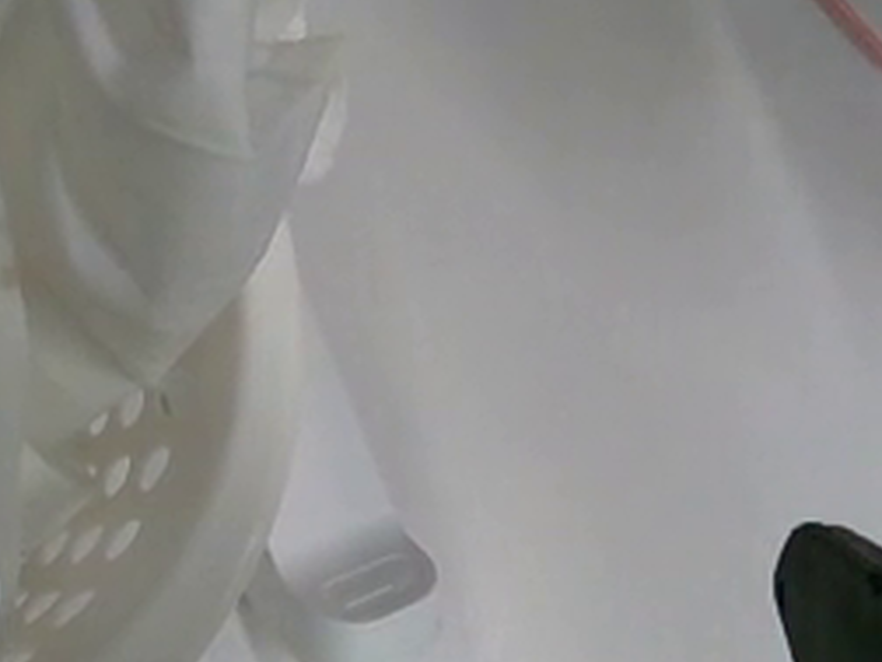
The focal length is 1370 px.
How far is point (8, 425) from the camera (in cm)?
17.1
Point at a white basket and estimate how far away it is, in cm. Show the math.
Pixel: (131, 590)
Edge pixels: (68, 521), (239, 594)
Size in pixels = √((239 - 68)² + (594 - 521)²) = 186 px
Actual size ≈ 2.4 cm
Depth = focal length · actual size / size in pixels = 1370 · 2.4 / 186 = 17.7 cm
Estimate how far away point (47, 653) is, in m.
0.170
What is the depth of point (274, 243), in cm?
19.5
